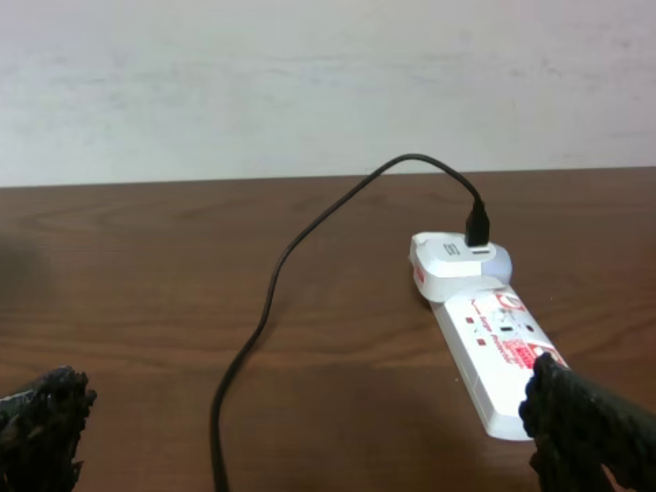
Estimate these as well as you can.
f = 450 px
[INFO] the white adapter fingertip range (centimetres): 25.1
